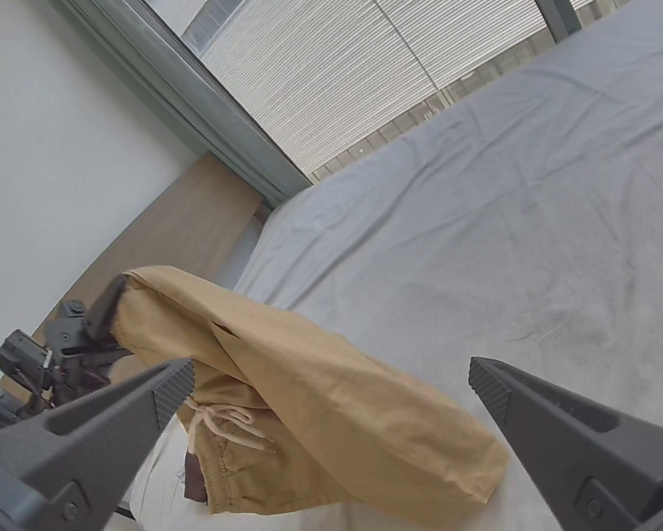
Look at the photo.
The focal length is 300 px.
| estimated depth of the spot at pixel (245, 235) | 1.463 m |
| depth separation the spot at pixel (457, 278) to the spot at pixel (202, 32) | 0.582 m |
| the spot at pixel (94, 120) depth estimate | 1.028 m |
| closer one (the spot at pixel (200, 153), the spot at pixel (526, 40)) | the spot at pixel (526, 40) |
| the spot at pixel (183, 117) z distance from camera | 1.266 m |
